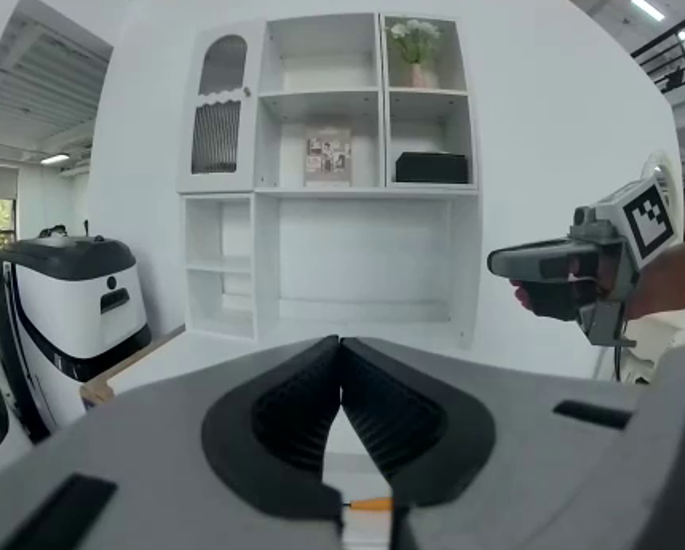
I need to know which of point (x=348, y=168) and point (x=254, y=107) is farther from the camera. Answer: point (x=348, y=168)
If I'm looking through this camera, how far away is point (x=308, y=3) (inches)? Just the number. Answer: 25.4
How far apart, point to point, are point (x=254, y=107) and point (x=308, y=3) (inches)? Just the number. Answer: 27.9
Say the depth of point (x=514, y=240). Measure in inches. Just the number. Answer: 34.0
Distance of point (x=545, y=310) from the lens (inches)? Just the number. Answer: 9.4
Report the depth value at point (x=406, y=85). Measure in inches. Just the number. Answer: 24.8
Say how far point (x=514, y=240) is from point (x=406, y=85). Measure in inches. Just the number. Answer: 29.0
